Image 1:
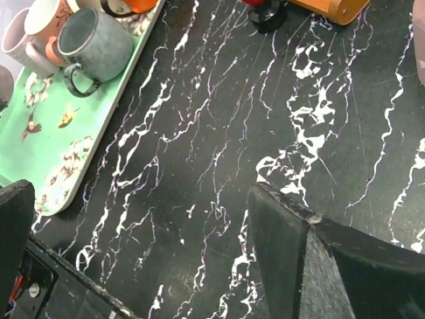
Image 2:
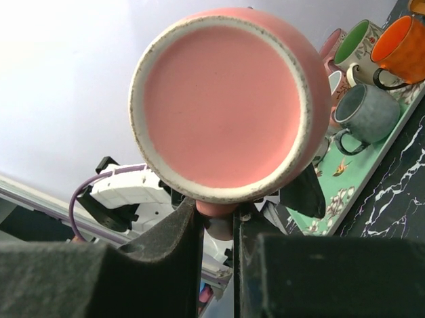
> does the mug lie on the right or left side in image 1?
left
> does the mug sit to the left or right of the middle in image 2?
right
